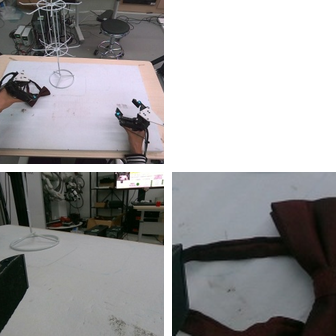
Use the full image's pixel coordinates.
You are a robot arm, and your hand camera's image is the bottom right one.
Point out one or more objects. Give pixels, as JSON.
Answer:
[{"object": "dark maroon fabric bow tie", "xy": [327, 296]}]

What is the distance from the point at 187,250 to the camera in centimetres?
20.3

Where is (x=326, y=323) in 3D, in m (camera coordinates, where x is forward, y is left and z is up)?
(0.141, -0.036, -0.035)

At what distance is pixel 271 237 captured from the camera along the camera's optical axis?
188mm

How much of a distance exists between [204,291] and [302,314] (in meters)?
0.065

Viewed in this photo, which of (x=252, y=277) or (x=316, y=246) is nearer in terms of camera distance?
(x=316, y=246)

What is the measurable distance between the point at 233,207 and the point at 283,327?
99mm

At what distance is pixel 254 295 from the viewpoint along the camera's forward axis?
18.2 cm

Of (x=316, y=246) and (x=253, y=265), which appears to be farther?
(x=253, y=265)

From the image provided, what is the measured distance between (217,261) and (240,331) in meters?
0.051

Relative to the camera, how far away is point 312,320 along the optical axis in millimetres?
145

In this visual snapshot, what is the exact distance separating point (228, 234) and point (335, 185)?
8.3cm

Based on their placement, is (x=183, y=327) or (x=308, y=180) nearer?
(x=183, y=327)

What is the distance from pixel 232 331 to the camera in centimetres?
17.4

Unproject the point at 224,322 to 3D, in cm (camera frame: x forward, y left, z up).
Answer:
(18.0, 1.8, -4.2)

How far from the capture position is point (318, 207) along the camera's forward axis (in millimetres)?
181

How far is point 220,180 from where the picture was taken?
0.224 meters

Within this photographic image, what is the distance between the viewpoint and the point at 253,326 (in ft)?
0.535
